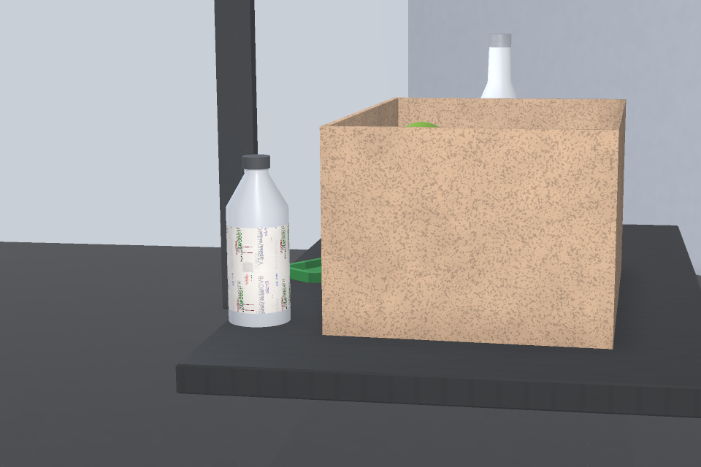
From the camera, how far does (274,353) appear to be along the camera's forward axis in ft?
4.238

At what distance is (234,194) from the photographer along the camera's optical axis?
1397mm

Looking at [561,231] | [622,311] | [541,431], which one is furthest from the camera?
[541,431]

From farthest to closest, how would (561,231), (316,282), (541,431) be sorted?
(541,431) → (316,282) → (561,231)

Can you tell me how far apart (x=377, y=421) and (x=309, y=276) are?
2157mm

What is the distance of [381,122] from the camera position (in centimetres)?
159.6

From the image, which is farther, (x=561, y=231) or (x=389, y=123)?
(x=389, y=123)

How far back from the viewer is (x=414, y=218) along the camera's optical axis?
1.317 meters

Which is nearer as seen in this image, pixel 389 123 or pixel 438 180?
pixel 438 180

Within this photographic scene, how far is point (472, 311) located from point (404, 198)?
5.31 inches

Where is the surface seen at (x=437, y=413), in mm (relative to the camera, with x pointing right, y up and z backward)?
(255, -526, -3777)

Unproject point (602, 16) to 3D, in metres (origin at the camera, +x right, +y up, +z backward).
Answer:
(1.152, 0.994, -5.918)

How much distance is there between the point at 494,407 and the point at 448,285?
0.533 feet

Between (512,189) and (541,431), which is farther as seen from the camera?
(541,431)

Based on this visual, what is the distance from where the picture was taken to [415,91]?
23.345 ft

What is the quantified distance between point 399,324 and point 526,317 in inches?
5.18

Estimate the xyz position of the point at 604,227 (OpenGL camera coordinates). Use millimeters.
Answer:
(250, 6, -1276)

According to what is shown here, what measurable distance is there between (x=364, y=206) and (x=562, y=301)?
0.223m

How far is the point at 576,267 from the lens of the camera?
1.289 metres

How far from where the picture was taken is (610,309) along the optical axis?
1.289 meters

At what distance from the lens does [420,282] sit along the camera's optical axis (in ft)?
4.356

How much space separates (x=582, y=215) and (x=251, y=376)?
1.186 ft

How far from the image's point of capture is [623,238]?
1893 millimetres
